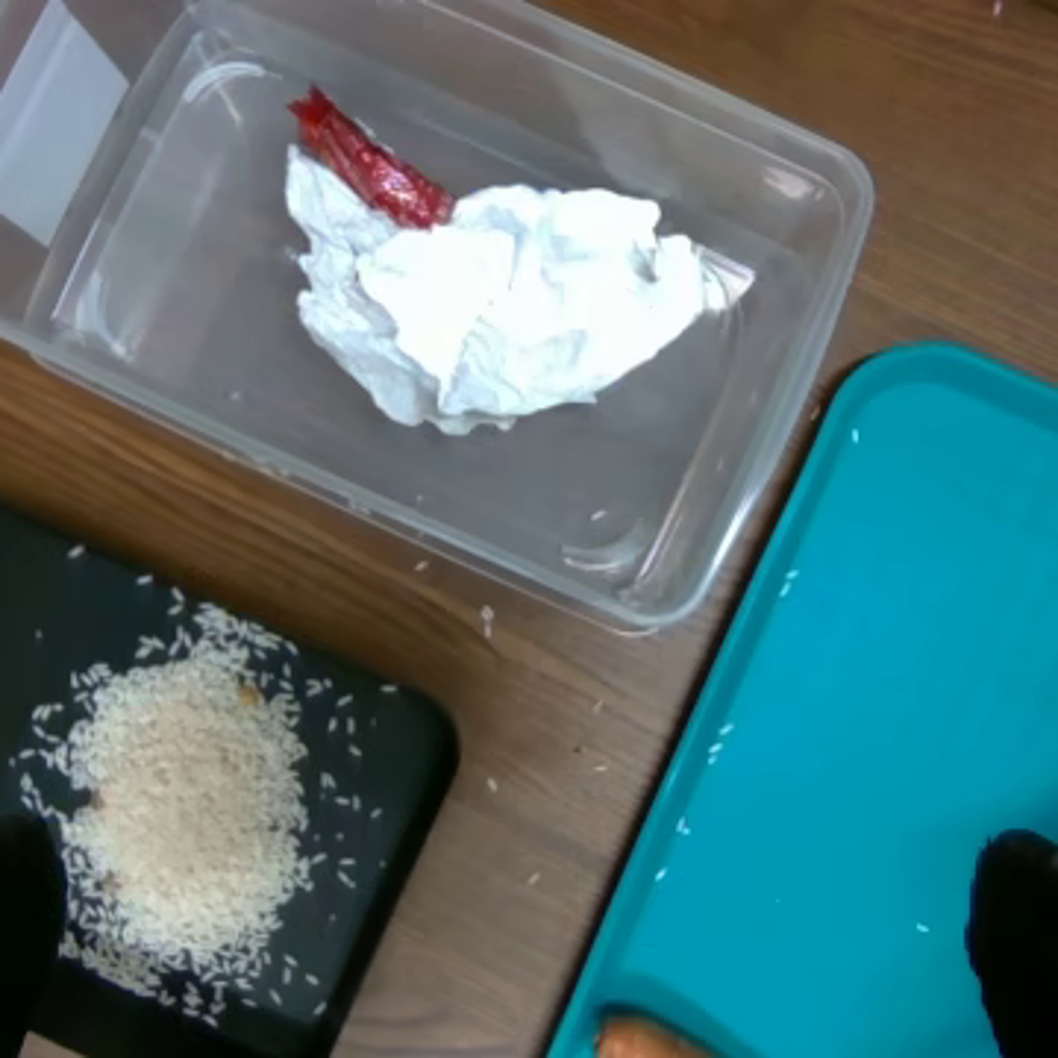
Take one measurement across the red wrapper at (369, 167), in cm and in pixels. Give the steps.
Actual size ≈ 8.1 cm
Edge pixels: (289, 103), (438, 223)
Size in pixels = √((438 − 289)² + (223 − 103)²) = 191 px
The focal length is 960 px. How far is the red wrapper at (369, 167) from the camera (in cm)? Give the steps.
Depth = focal length × actual size / size in pixels = 960 × 8.1 / 191 = 40.7 cm
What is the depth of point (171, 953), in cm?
41.3
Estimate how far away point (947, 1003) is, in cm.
41.2
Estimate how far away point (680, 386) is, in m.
0.43
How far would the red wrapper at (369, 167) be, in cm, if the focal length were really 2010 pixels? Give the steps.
Depth = focal length × actual size / size in pixels = 2010 × 8.1 / 191 = 85.2 cm
